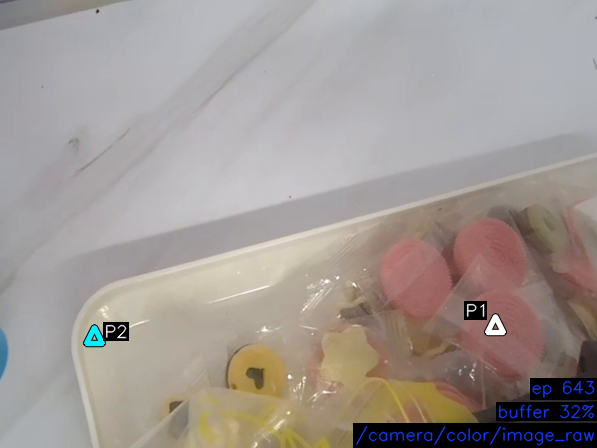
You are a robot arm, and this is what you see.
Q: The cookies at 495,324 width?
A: 48 mm.
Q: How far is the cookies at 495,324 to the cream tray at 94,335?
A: 215 mm.
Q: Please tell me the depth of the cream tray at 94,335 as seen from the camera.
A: 235 mm.
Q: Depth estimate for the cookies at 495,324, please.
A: 251 mm.
